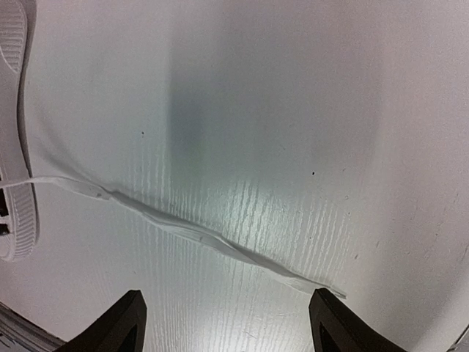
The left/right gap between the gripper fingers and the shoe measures 19 centimeters left.
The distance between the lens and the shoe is 17 centimeters.
